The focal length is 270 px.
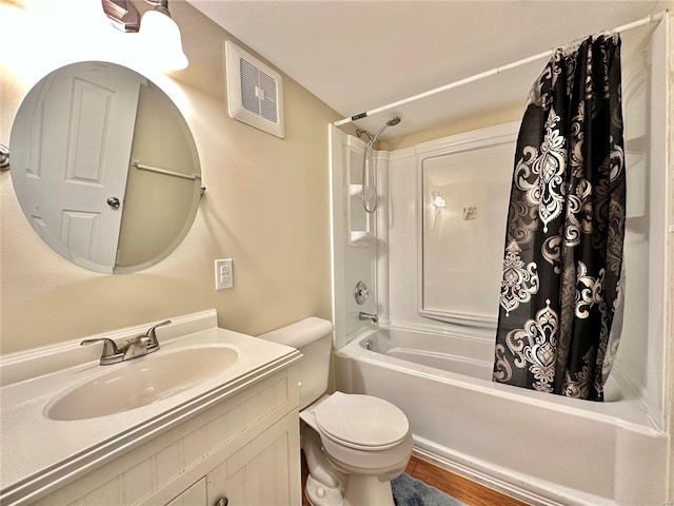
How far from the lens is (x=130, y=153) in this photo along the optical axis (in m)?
0.92

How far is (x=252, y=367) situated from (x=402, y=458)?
2.41 feet

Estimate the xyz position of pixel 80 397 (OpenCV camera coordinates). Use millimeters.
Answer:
(-662, 374, 686)

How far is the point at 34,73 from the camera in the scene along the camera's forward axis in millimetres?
724

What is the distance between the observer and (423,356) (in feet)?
7.07

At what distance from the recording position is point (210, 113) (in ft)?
3.70

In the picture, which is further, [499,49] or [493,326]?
[493,326]

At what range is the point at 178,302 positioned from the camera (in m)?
1.02

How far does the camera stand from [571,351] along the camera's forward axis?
122 cm

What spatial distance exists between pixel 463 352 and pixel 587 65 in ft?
5.93

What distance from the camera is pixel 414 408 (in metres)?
1.50

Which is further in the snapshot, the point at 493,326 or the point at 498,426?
the point at 493,326

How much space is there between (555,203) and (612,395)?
0.95 m

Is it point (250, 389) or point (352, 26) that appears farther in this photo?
point (352, 26)

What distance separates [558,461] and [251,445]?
1.34 metres

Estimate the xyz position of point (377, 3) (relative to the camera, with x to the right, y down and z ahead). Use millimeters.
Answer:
(165, -1011, 1078)

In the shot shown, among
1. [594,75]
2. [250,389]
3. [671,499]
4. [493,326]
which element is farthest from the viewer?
[493,326]

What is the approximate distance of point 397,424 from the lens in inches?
44.1

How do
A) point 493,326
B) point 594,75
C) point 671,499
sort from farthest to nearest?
point 493,326
point 594,75
point 671,499

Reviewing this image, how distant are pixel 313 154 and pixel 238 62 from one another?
605 millimetres

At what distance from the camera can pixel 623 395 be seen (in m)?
1.19

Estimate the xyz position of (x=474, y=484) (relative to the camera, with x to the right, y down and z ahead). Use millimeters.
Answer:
(688, 1157, 1329)

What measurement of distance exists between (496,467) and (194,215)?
183cm
